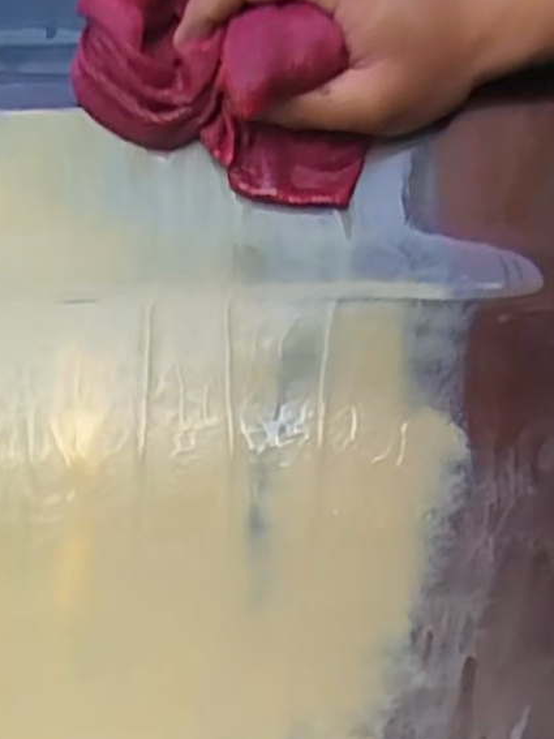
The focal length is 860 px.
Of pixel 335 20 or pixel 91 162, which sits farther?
pixel 91 162

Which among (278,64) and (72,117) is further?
(72,117)

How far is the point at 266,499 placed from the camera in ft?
1.326

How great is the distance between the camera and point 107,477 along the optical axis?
0.398m

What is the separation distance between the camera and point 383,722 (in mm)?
409

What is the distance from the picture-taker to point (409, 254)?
1.373ft

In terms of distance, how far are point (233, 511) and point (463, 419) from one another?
11.5cm

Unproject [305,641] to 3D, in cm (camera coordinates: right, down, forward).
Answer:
(1.4, 13.3, 40.7)

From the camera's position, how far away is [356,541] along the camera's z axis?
0.407m

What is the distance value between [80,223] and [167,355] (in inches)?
3.10

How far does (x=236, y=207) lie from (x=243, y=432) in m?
0.109

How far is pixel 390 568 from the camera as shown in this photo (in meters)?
0.408

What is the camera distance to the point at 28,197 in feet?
1.396

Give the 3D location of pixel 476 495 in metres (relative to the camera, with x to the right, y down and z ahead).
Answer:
(0.093, 0.060, 0.408)

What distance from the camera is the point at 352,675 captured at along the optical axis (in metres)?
0.409

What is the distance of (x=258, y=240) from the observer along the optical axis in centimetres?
42.3

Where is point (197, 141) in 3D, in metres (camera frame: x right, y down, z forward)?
(-0.039, -0.106, 0.424)

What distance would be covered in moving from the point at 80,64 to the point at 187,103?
54mm

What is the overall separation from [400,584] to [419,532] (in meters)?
0.027

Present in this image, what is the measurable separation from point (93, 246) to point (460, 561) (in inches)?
9.06
